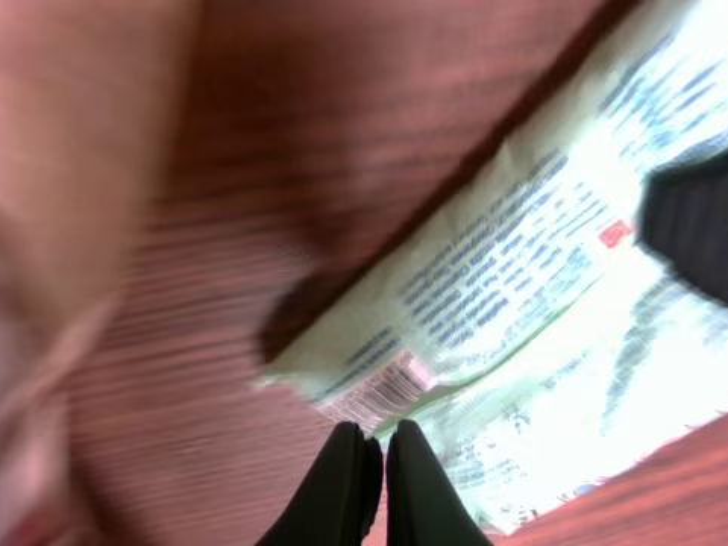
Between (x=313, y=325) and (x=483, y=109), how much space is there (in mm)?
66

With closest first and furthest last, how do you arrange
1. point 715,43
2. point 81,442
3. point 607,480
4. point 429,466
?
point 429,466 → point 715,43 → point 81,442 → point 607,480

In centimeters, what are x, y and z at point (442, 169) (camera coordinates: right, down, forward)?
(1.8, -2.4, 11.2)

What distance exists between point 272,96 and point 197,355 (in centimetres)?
6.9

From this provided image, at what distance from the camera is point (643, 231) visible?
0.11 m

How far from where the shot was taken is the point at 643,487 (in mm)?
168

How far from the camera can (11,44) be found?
92 millimetres

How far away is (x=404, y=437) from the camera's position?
0.276ft

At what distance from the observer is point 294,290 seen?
12.2cm

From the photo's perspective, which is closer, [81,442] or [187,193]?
[187,193]

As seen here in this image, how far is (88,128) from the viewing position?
0.10 m

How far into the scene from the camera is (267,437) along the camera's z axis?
0.14 metres

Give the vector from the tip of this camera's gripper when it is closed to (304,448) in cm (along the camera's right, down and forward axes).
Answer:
(-1.7, 1.8, 5.1)

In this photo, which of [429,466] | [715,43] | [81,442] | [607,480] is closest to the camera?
[429,466]

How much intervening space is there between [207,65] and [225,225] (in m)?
0.03

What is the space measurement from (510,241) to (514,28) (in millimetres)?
44

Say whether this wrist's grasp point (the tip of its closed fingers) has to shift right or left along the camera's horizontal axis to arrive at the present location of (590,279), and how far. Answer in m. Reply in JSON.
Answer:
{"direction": "right", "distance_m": 0.055}

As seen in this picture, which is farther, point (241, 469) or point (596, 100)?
point (241, 469)

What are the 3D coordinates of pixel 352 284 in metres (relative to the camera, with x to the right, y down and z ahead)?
(-0.003, 0.003, 0.123)

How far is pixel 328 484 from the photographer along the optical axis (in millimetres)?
68

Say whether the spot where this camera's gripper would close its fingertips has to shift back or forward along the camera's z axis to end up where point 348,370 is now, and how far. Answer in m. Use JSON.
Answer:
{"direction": "forward", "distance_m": 0.035}

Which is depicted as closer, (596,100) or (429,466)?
(429,466)

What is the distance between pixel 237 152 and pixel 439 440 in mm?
92

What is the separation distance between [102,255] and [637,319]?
131mm

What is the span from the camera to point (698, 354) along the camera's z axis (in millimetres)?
132

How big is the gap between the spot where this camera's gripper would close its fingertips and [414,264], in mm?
45

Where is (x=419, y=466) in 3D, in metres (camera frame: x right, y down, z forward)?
(0.008, 0.029, 0.074)
